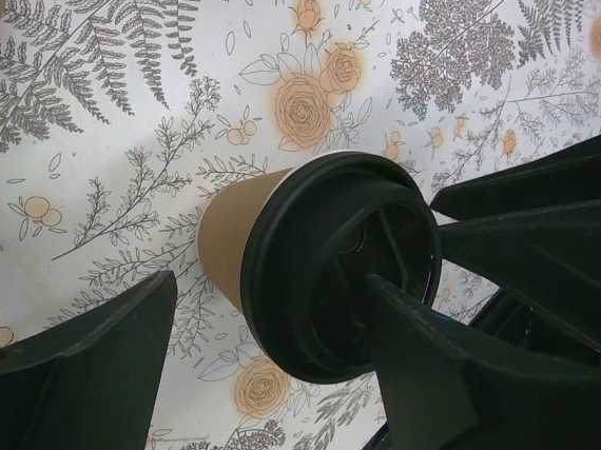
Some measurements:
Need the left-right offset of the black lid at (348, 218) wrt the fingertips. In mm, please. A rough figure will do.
Roughly 26 millimetres to the right for the black lid at (348, 218).
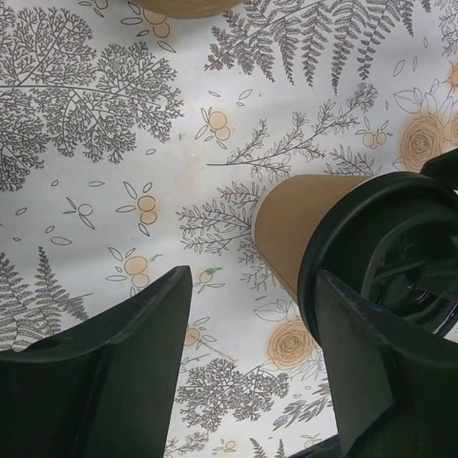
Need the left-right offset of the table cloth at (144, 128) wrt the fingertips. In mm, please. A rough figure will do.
Roughly 57 millimetres to the left for the table cloth at (144, 128).
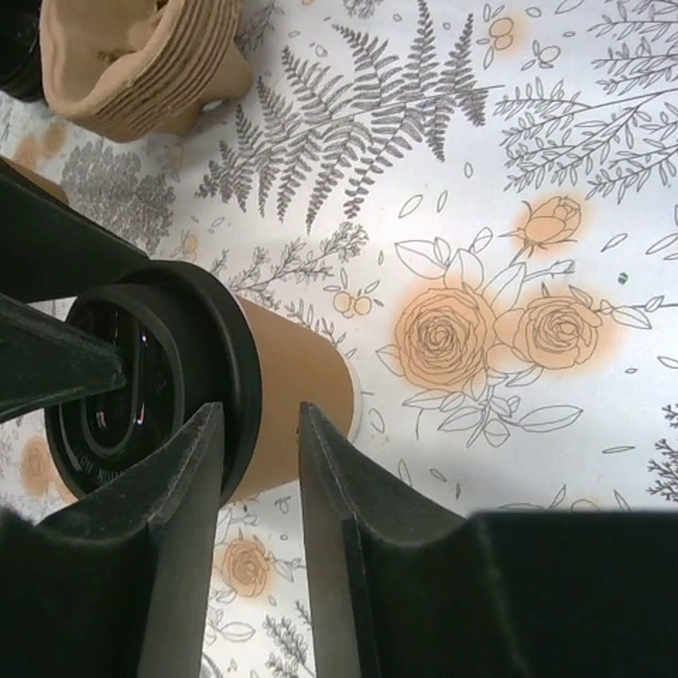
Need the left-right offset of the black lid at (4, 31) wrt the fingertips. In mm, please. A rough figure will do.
Roughly 189 millimetres to the left for the black lid at (4, 31).
